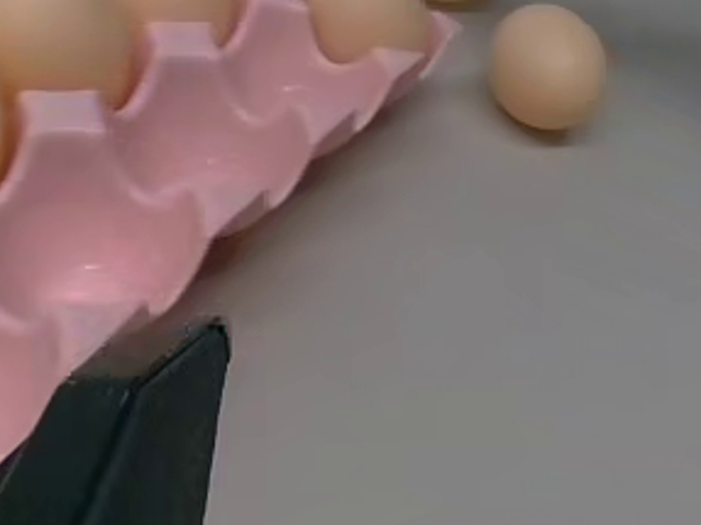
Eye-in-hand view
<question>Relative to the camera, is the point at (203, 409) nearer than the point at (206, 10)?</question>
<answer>Yes</answer>
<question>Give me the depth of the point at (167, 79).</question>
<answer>244 mm</answer>
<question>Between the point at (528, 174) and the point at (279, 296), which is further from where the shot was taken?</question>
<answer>The point at (528, 174)</answer>
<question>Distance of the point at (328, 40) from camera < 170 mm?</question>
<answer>No</answer>
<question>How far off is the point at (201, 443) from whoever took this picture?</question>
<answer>93 mm</answer>
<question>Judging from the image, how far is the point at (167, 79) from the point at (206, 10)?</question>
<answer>30 mm</answer>
